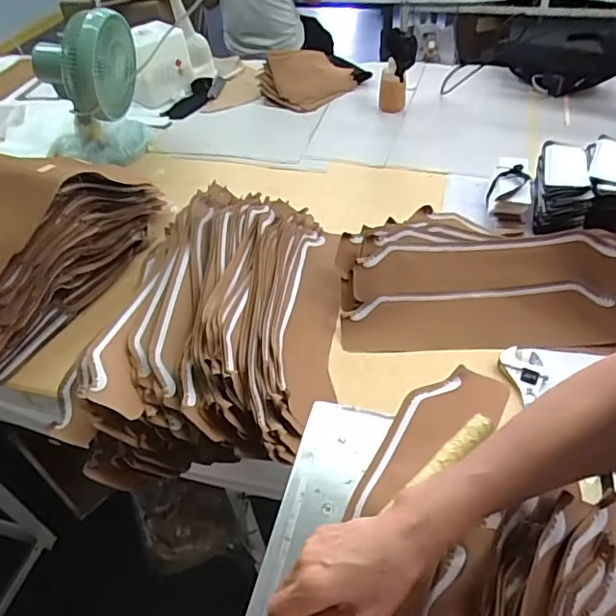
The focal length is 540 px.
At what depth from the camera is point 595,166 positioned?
1.002 meters

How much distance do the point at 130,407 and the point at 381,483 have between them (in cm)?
32.2

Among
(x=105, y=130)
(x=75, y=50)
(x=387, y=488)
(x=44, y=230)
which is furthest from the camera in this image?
(x=105, y=130)

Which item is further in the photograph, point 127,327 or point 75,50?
point 75,50

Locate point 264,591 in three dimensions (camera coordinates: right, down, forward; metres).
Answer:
(-0.038, 0.244, 0.462)

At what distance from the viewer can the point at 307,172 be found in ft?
3.865

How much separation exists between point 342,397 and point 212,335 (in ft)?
0.658

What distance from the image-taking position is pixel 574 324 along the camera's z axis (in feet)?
2.607

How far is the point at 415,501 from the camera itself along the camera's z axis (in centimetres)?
38.3

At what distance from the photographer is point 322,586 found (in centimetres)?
36.2

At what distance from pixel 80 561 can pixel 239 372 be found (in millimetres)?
1071

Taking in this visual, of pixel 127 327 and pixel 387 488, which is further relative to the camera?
pixel 127 327

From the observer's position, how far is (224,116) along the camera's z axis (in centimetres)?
140.3

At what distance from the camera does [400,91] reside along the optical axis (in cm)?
135.4

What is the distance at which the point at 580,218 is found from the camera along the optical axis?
3.083 feet

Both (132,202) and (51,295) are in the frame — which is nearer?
(51,295)

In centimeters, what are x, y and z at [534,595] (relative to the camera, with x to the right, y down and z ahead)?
(15.9, 20.1, 37.6)

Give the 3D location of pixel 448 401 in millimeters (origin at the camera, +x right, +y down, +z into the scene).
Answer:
(153, 103, 586)

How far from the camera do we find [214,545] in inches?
37.49

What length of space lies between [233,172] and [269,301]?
529 millimetres

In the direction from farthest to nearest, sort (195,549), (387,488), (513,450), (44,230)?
(195,549), (44,230), (387,488), (513,450)

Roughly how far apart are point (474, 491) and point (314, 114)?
3.839 feet

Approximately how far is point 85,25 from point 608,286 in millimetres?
1112
